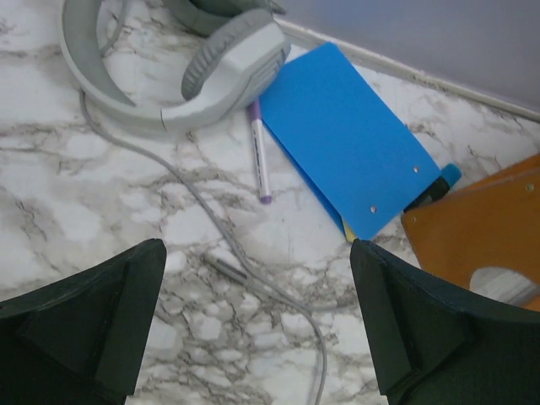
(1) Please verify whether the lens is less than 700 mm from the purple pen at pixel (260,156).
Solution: yes
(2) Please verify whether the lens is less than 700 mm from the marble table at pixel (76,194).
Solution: yes
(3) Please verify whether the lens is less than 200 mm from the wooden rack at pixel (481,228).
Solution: no
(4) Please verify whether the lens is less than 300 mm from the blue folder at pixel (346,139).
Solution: no
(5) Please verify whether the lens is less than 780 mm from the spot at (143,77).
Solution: yes
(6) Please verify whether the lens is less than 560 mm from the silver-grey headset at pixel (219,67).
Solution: yes
